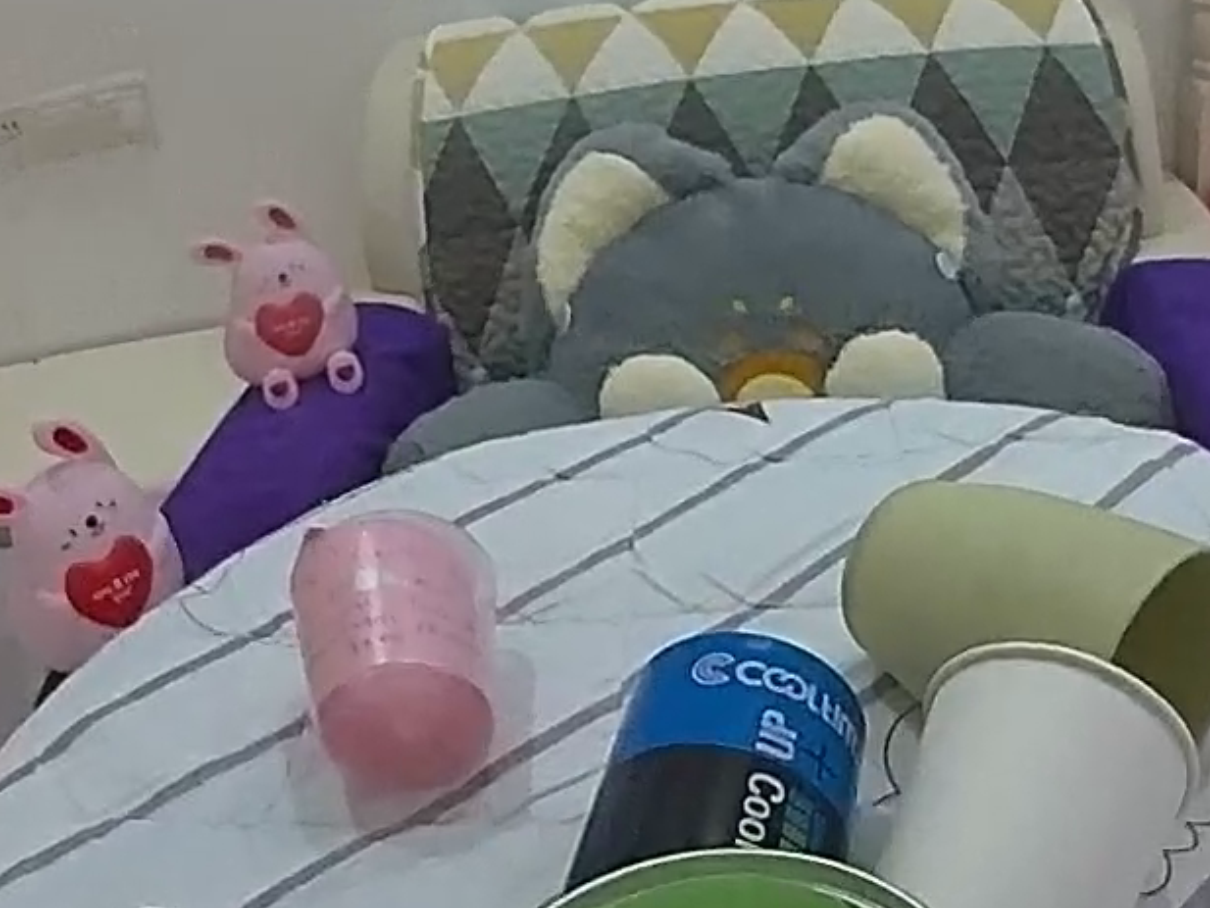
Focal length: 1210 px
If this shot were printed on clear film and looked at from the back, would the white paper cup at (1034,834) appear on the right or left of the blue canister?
left

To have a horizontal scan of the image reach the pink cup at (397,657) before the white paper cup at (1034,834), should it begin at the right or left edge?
left

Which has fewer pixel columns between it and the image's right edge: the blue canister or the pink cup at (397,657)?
the blue canister

